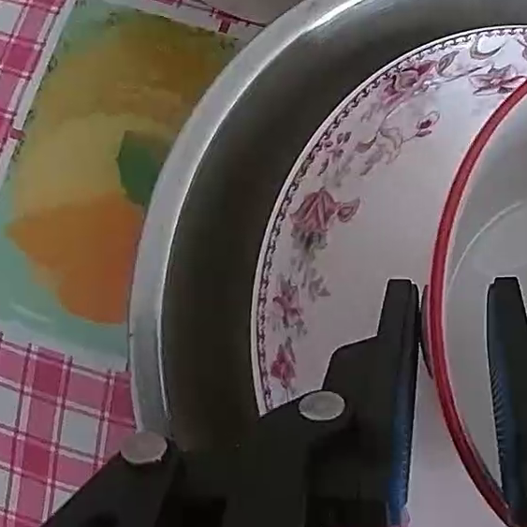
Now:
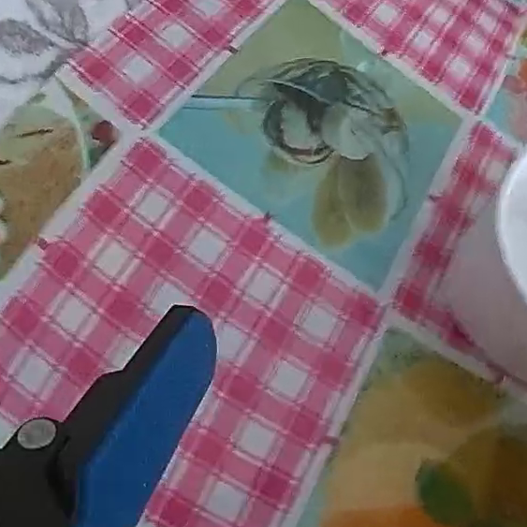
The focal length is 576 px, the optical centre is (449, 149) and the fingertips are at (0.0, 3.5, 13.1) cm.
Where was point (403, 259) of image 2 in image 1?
out of view
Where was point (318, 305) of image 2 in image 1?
[4, 0]
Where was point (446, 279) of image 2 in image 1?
out of view
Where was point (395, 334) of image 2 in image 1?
[86, 3]
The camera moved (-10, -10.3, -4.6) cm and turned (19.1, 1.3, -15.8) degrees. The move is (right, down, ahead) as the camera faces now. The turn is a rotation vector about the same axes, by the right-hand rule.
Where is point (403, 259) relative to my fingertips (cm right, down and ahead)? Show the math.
Match in image 1: out of view, so can't triangulate
Depth ≈ 24.7 cm
Right of the camera = (x - centre x) · depth / focal length = (403 - 449) · 24.7 / 576 = -2.0 cm
Down from the camera = (y - centre y) · depth / focal length = (259 - 149) · 24.7 / 576 = 4.7 cm
Offset = (right, down, depth) - fingertips = (-2.0, 4.7, 24.7) - (0.0, 3.5, 13.1) = (-2.0, 1.2, 11.6) cm
Between the fingers? no
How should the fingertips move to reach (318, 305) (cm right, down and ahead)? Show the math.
Match in image 1: (4, 0)
Lens distortion: too large to triangulate
Depth ≈ 21.5 cm
Right of the camera ≈ -5.1 cm
Down from the camera ≈ 6.1 cm
Offset = (right, down, depth) - fingertips = (-5.1, 6.1, 21.5) - (0.0, 3.5, 13.1) = (-5.1, 2.6, 8.4) cm
Between the fingers? no
